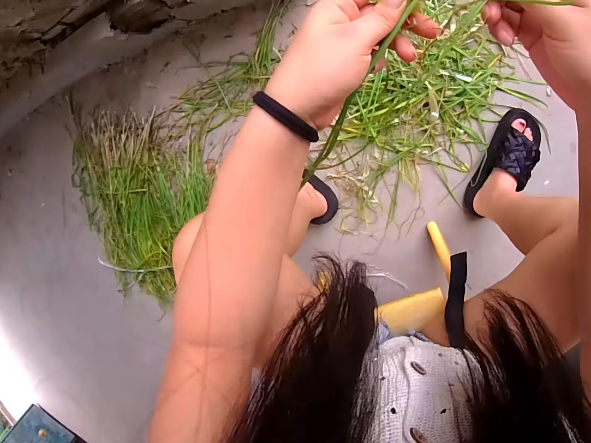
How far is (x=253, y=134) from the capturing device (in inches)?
7.72

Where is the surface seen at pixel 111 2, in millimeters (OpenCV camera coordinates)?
(-403, -437, 506)

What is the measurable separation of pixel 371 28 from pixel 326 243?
639 millimetres

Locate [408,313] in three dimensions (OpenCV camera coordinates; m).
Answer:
(0.184, 0.156, 0.521)

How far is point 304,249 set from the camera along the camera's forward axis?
0.804 m

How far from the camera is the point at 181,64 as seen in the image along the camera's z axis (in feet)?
2.350

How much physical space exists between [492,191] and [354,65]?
1.649 feet

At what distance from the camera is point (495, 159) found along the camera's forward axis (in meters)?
0.559

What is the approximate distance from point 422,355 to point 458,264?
277mm

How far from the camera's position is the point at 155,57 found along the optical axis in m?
0.734

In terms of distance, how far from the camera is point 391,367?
275 millimetres

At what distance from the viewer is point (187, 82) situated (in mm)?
726

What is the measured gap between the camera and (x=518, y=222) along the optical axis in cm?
39.2

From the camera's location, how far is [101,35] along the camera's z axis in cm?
51.4

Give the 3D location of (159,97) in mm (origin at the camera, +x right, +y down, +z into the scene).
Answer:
(-355, -306, 764)
